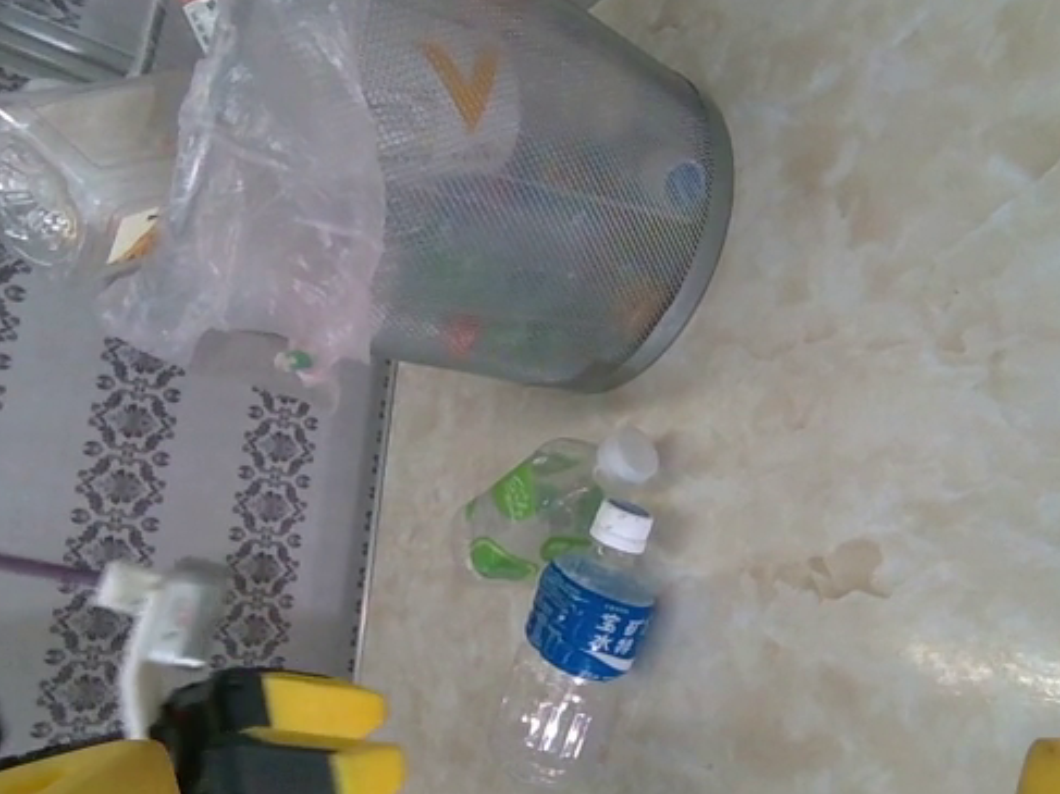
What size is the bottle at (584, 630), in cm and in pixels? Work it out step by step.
Physical size ≈ 16.2 cm
Endpoints: (534, 781), (627, 502)
Size in the image = sqrt((627 - 534)^2 + (781 - 502)^2) = 294 px
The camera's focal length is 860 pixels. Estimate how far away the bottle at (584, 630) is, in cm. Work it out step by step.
Distance = focal length * physical size / size in the image = 860 * 16.2 / 294 = 47.4 cm
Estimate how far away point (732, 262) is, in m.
0.484
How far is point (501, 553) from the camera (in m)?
0.526
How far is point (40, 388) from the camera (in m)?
0.724
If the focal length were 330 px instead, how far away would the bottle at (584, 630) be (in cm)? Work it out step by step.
Distance = focal length * physical size / size in the image = 330 * 16.2 / 294 = 18.2 cm
